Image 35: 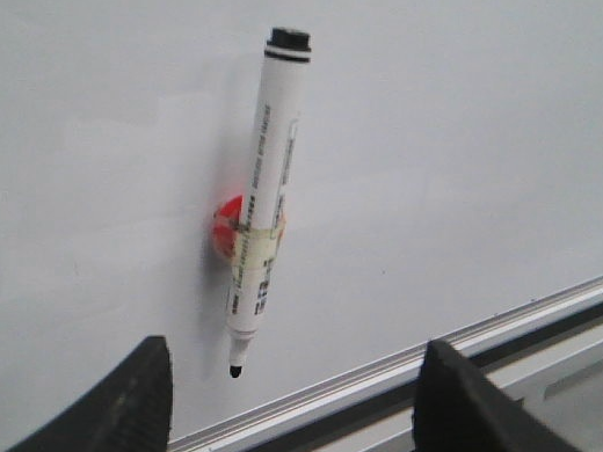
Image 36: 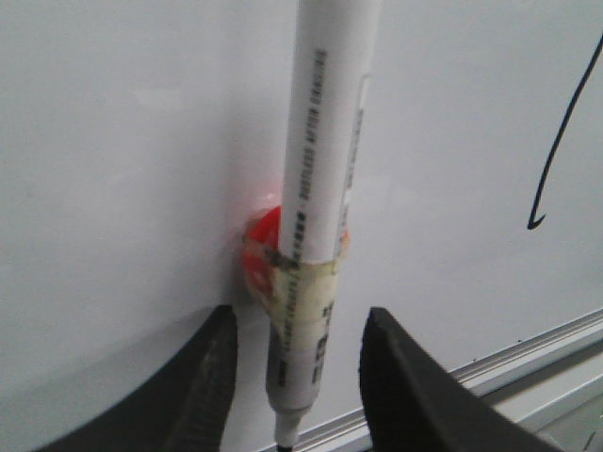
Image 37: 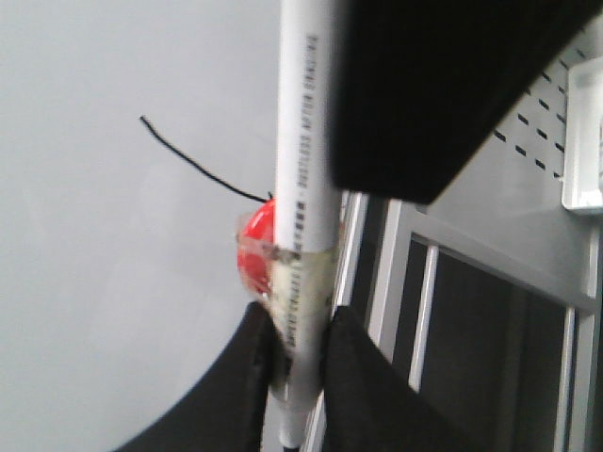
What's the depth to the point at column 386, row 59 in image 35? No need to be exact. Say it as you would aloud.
twenty-three centimetres
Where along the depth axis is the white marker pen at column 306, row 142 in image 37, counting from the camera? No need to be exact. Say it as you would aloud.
nine centimetres
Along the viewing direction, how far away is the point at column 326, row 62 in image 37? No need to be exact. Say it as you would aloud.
eight centimetres
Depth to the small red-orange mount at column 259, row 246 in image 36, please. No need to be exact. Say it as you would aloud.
eleven centimetres
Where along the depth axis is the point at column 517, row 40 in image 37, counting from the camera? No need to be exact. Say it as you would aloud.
seven centimetres
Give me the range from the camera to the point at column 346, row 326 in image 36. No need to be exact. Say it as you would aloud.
sixteen centimetres
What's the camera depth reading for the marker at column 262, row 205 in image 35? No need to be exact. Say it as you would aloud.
twenty centimetres
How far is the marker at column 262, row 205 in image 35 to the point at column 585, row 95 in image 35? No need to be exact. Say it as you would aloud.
nineteen centimetres
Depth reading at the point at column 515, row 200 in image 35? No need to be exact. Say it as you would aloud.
thirty centimetres
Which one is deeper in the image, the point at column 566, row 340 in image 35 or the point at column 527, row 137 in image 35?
the point at column 566, row 340 in image 35
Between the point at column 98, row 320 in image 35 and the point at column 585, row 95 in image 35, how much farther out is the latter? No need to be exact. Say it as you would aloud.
eight centimetres
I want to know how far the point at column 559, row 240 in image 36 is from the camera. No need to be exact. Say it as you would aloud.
twenty-one centimetres
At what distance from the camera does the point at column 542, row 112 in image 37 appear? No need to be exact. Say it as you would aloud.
fifty-six centimetres
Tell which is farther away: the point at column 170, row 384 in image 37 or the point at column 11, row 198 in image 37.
the point at column 170, row 384 in image 37
